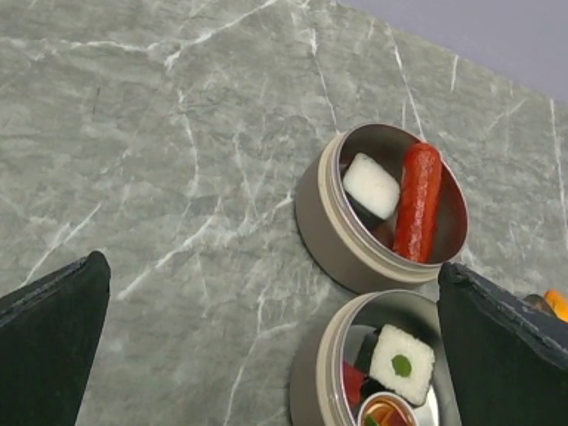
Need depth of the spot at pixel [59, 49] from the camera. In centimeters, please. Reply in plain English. I'd estimate 37.1cm.
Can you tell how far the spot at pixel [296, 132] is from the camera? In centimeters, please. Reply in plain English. The camera is 43.8cm from the spot at pixel [296, 132].
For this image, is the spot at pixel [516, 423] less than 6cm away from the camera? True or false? False
